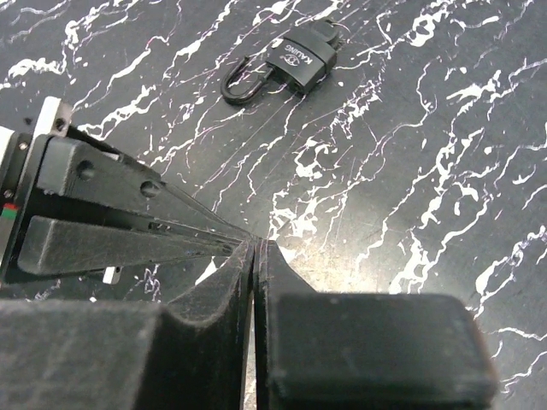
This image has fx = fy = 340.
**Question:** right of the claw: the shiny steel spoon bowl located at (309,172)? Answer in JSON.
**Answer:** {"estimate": null}

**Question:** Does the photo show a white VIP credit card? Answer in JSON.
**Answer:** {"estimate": false}

